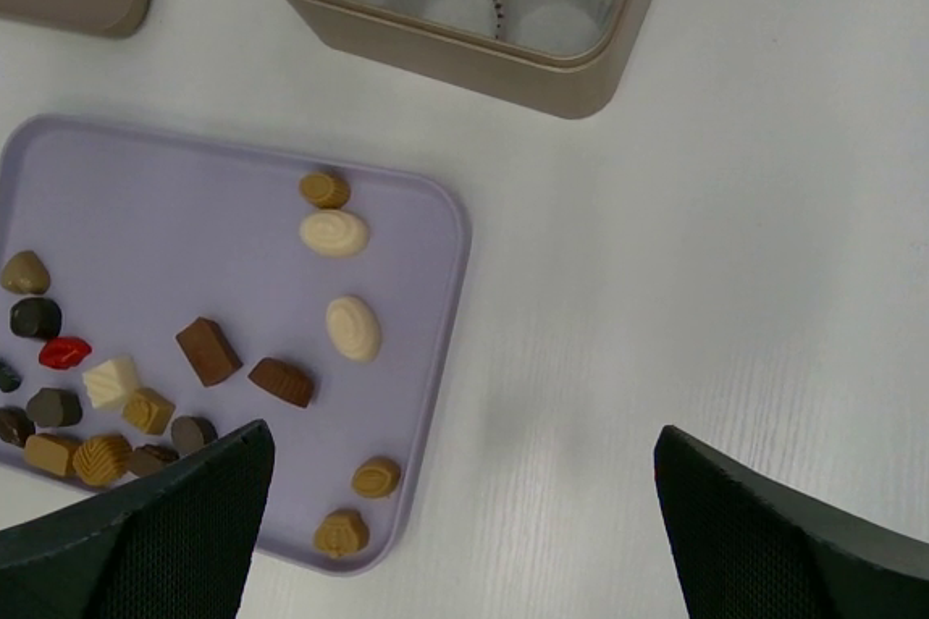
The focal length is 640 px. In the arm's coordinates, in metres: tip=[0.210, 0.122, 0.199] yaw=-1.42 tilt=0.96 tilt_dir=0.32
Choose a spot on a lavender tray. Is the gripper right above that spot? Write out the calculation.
Lavender tray: at (159, 231)
Spot straight below the gripper: (550, 418)
Error right in the image ≈ -0.235 m
Error up in the image ≈ 0.109 m
Image right, in the arm's axes = (cos(yaw), sin(yaw)) = (cos(-1.42), sin(-1.42)) = (0.150, -0.989)
Image up, in the arm's axes = (-sin(yaw), cos(yaw)) = (0.989, 0.150)
Move = error right · image right + error up · image up = -0.235 · (0.150, -0.989) + 0.109 · (0.989, 0.150) = (0.073, 0.249) m
New position = tip + move = (0.210, 0.122) + (0.073, 0.249) = (0.283, 0.371) m
Length of the move = √(0.073² + 0.249²) = 0.259 m
Lined up (within 0.02 m)? 0.259 ≥ 0.02, so no
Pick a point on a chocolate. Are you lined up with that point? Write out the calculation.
Chocolate: at (202, 341)
Spot straight below the gripper: (550, 418)
Error right in the image ≈ -0.192 m
Error up in the image ≈ 0.040 m
Image right, in the arm's axes = (cos(yaw), sin(yaw)) = (cos(-1.42), sin(-1.42)) = (0.150, -0.989)
Image up, in the arm's axes = (-sin(yaw), cos(yaw)) = (0.989, 0.150)
Move = error right · image right + error up · image up = -0.192 · (0.150, -0.989) + 0.040 · (0.989, 0.150) = (0.011, 0.196) m
New position = tip + move = (0.210, 0.122) + (0.011, 0.196) = (0.221, 0.318) m
Length of the move = √(0.011² + 0.196²) = 0.196 m
Lined up (within 0.02 m)? 0.196 ≥ 0.02, so no
